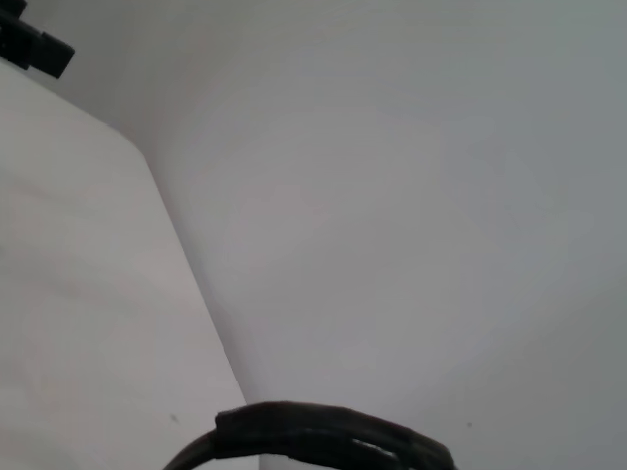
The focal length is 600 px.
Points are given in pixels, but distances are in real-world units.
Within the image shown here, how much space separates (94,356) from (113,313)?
56 mm

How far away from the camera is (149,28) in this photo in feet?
2.763

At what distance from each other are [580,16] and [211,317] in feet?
1.362

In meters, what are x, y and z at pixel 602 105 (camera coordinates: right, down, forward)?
(0.212, -0.095, 0.446)

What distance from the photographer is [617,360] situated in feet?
1.266

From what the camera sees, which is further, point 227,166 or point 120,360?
point 227,166

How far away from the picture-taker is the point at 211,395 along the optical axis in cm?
48.4

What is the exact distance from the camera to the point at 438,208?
1.621ft

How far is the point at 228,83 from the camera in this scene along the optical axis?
70.4 centimetres

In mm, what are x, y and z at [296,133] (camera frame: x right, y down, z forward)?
(-17, -103, 614)

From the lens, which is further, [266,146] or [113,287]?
[266,146]

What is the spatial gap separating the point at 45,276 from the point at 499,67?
1.266 ft

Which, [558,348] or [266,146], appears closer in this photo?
[558,348]

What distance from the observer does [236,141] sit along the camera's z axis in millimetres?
662

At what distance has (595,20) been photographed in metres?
0.472

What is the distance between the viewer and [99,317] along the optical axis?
432 millimetres

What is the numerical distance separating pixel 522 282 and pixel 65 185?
1.249ft

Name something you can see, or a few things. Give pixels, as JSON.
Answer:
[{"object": "ribbed black handle", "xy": [322, 441]}]
